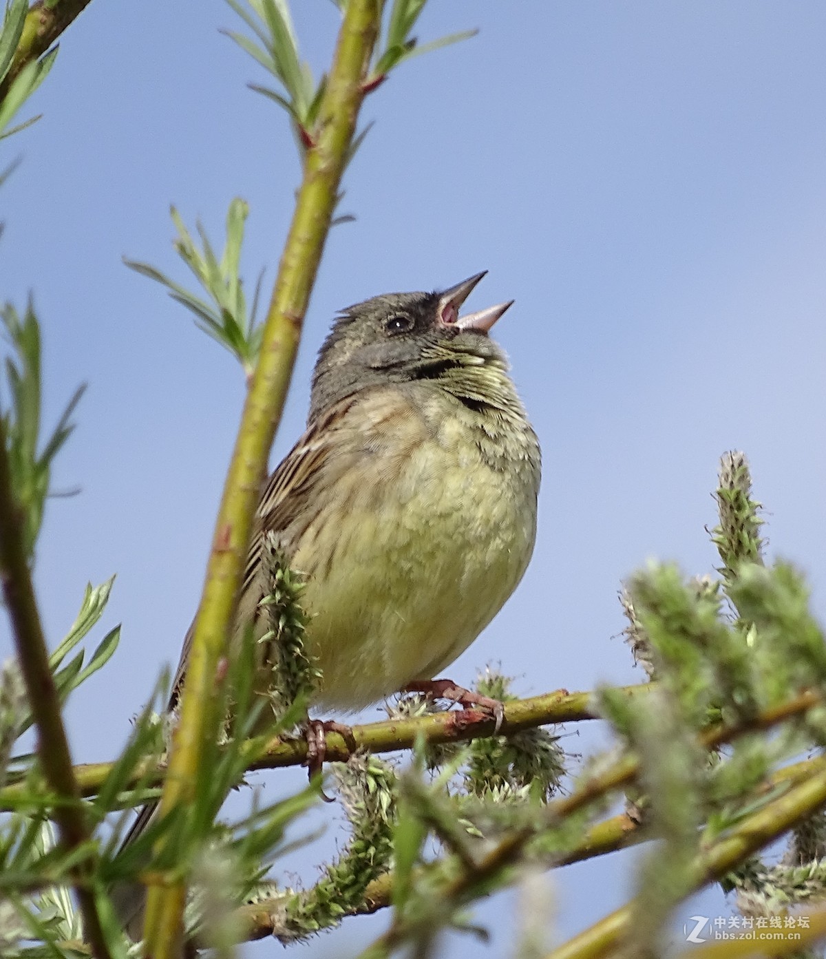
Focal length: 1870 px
Ignore everything else; how wide is the bird at (400, 497)?
A: 7.8 centimeters
B: 13.4 centimeters
C: 23.0 centimeters
D: 4.5 centimeters
=> D
From this vantage point, how far off is the bird at (400, 497)?
A: 30.9 centimeters
B: 21.8 centimeters
=> A
